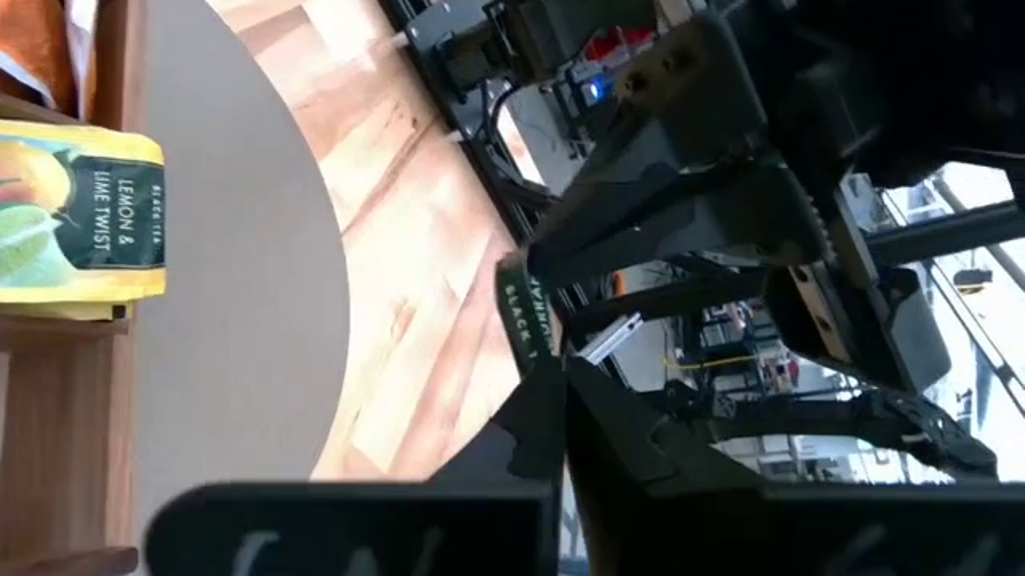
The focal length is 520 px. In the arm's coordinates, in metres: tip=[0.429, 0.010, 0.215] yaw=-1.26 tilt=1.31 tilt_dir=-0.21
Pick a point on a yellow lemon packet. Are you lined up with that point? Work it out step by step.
Yellow lemon packet: pixel (84, 208)
Spot straight below the gripper: (110, 491)
Gap right in the picture ≈ -0.055 m
Gap up in the picture ≈ 0.078 m
Picture right, in the arm's axes = (cos(yaw), sin(yaw)) = (cos(-1.26), sin(-1.26)) = (0.306, -0.952)
Picture up, in the arm's axes = (-sin(yaw), cos(yaw)) = (0.952, 0.306)
Move = gap right × picture right + gap up × picture up = -0.055 × (0.306, -0.952) + 0.078 × (0.952, 0.306) = (0.057, 0.076) m
New position = tip + move = (0.429, 0.010) + (0.057, 0.076) = (0.486, 0.086) m
Length of the move = √(0.057² + 0.076²) = 0.095 m
Lined up (within 0.02 m)? 0.095 ≥ 0.02, so no
